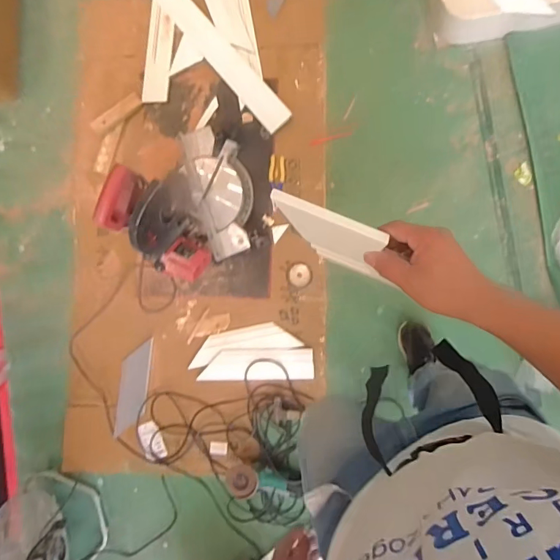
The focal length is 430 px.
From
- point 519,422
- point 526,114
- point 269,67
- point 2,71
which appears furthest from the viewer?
point 2,71

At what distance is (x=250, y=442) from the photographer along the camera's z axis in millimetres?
1551

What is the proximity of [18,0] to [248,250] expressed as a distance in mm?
1340

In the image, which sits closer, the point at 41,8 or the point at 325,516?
the point at 325,516

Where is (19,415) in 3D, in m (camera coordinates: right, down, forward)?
(-0.934, 0.479, 1.727)

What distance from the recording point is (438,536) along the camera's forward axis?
1.033 ft

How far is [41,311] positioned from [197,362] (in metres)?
0.658

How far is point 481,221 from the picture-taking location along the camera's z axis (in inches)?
53.89

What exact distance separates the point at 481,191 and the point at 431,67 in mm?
451

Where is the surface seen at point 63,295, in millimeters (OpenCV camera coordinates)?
(-823, 50, 1770)

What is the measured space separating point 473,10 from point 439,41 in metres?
0.145

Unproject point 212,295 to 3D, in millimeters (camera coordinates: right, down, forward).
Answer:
(-229, 48, 1557)

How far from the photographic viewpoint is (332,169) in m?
1.468

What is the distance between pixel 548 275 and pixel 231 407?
1.143 metres

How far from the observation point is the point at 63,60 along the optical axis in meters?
1.634

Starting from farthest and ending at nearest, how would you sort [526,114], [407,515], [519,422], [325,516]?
[526,114] > [325,516] > [519,422] > [407,515]

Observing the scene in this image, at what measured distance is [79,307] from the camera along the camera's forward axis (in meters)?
1.662

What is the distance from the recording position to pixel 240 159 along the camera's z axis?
1.472 meters

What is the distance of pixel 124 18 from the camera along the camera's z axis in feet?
5.170

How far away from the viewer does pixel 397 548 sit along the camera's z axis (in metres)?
0.351

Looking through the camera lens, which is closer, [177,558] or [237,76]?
[237,76]

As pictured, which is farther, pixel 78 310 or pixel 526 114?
pixel 78 310

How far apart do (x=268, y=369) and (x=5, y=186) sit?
1213mm
